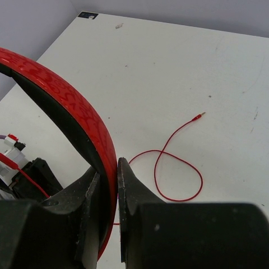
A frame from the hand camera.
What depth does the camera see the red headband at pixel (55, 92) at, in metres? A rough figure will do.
Estimated at 0.10 m.
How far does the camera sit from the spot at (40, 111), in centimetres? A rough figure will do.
The camera is 73 cm from the spot at (40, 111).
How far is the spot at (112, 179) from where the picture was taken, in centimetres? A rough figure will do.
Maybe 11 cm.
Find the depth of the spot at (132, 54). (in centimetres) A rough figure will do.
I'd estimate 72 cm.
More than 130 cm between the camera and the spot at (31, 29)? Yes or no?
No.
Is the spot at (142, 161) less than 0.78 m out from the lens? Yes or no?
Yes.
